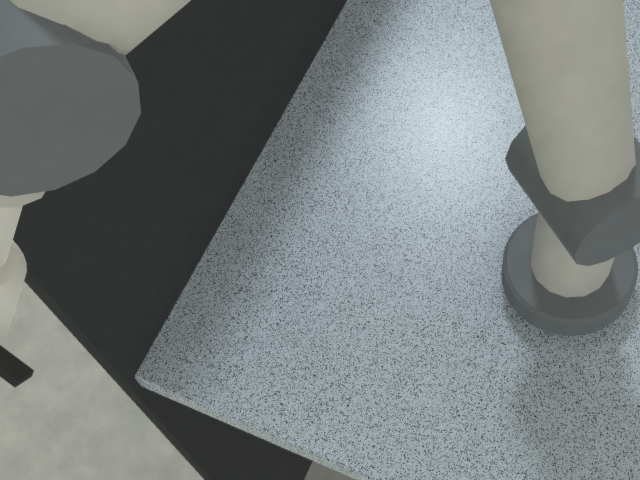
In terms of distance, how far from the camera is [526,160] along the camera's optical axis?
0.778 m

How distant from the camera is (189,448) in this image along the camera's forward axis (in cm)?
116.7

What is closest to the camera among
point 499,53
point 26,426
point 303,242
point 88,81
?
point 88,81

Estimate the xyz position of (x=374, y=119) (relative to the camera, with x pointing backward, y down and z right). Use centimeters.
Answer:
(-107.2, -13.7, 6.2)

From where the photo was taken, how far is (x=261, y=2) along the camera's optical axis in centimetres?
94.6

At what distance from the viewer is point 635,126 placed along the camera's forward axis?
102.6 cm

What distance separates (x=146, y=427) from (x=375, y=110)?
3.325 ft

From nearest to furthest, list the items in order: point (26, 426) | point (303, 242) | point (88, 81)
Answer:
point (88, 81) → point (303, 242) → point (26, 426)

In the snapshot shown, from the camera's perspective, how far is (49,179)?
0.470 meters

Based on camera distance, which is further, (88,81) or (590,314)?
(590,314)

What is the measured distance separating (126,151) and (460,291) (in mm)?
367

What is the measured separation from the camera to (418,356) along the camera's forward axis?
93.1cm

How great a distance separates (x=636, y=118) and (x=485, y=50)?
0.189 m

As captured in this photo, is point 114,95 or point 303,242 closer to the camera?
point 114,95

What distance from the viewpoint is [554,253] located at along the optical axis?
84.5 centimetres

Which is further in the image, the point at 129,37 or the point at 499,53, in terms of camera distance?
the point at 499,53

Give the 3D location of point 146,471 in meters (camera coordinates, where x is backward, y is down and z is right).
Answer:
(-1.810, 0.443, -0.332)

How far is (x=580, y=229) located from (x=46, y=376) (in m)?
1.443

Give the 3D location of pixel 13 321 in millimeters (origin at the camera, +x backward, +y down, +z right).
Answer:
(-2001, 172, -649)

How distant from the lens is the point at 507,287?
92.6cm

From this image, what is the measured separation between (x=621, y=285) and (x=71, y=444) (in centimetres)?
127.9

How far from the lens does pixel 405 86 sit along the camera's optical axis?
1.089 m

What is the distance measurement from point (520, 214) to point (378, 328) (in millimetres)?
195
